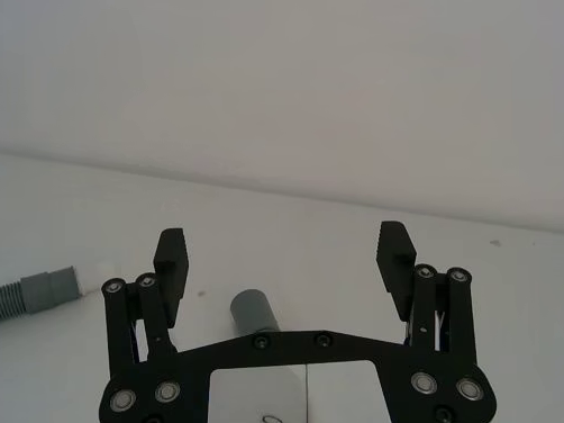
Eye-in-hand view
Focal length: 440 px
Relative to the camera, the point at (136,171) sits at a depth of 19.4 in.
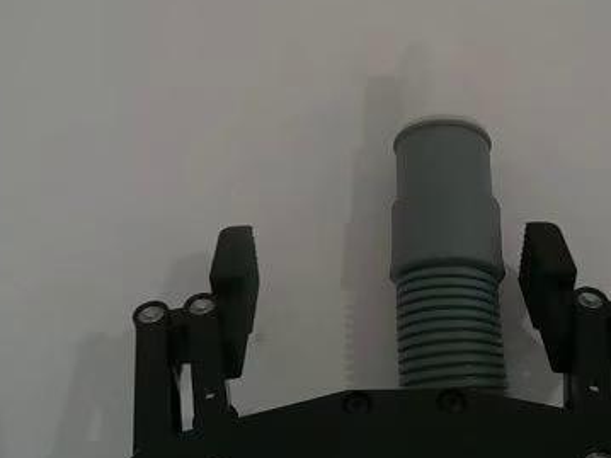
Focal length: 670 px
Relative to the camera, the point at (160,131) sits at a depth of 7.1 in.
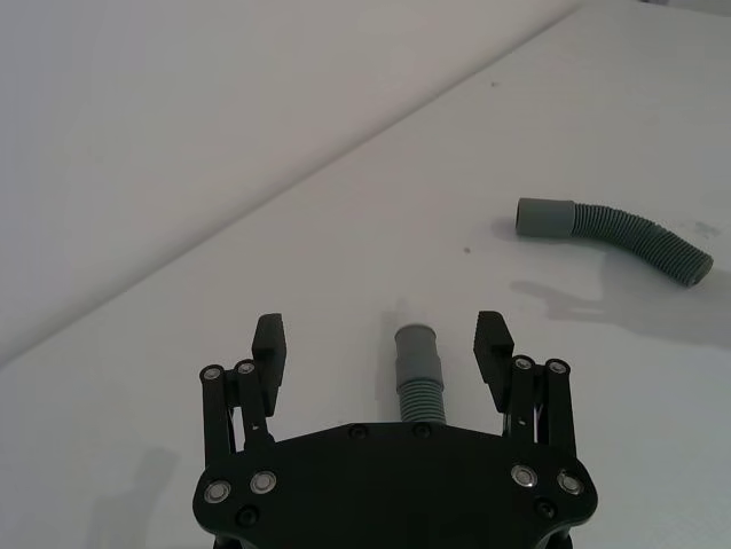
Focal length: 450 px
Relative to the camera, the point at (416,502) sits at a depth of 3.4 in.
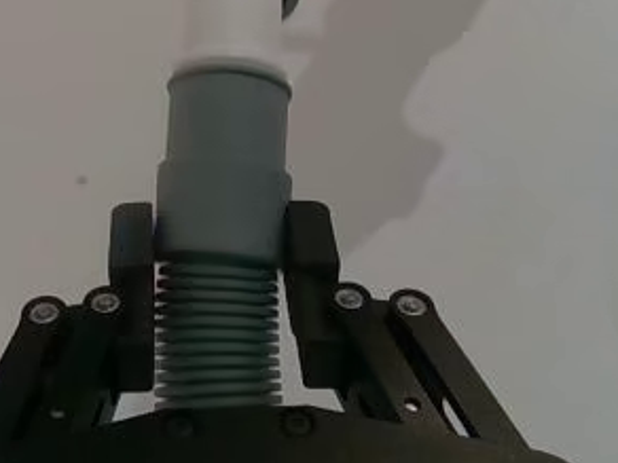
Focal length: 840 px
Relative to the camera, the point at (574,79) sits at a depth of 14.0 in.
